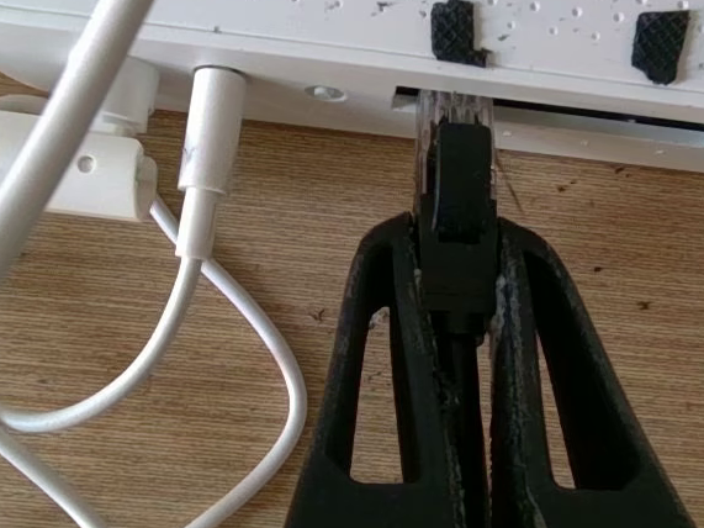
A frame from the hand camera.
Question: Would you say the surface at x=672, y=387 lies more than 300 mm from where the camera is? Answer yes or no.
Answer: no

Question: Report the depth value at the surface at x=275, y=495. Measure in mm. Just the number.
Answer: 166

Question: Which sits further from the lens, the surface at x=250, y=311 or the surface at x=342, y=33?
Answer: surface at x=250, y=311

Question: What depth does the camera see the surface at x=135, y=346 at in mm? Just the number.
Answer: 170

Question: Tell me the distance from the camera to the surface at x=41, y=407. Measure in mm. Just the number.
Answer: 168

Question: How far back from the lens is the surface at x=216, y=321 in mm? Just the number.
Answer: 170

